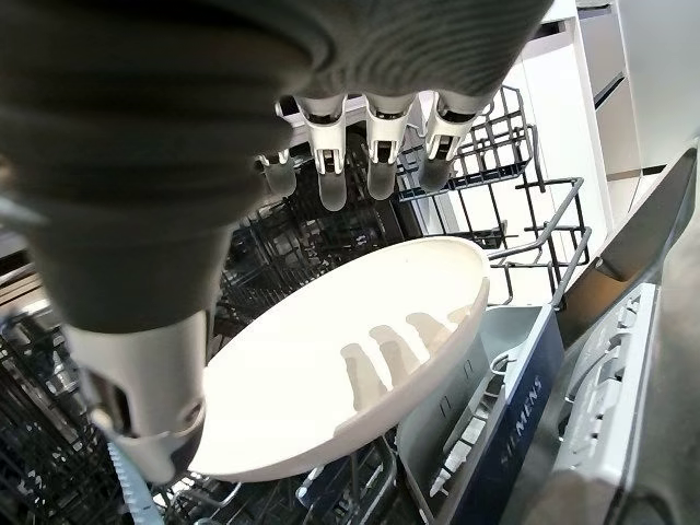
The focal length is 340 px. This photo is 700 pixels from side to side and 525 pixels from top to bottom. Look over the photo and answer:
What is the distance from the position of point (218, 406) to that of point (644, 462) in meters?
0.226

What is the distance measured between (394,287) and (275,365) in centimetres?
11.2

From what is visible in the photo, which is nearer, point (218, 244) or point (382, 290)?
point (218, 244)

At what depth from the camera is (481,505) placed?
185 millimetres

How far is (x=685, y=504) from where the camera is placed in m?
0.102

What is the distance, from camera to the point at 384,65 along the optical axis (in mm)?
73

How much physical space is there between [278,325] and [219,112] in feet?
0.858

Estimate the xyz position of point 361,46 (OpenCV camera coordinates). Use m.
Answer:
(0.005, -0.045, 0.067)

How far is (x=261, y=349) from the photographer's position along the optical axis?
11.27 inches

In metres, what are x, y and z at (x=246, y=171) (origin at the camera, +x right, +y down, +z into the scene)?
(-0.016, -0.019, 0.060)

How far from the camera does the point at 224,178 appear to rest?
0.058 m

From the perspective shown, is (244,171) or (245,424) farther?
(245,424)

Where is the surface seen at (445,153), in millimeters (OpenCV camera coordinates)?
(45, -52, 144)

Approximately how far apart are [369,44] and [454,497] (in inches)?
7.83

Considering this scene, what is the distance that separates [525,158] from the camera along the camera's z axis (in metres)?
0.363

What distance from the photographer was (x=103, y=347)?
0.061 meters

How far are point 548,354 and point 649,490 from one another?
0.518ft

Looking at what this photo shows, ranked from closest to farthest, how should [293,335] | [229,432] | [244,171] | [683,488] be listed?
1. [244,171]
2. [683,488]
3. [229,432]
4. [293,335]

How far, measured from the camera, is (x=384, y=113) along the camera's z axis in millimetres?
123

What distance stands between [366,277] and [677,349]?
19.3 cm

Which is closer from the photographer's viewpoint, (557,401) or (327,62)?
(327,62)

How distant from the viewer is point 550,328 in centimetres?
26.2

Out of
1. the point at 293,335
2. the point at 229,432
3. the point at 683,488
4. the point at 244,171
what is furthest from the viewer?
the point at 293,335
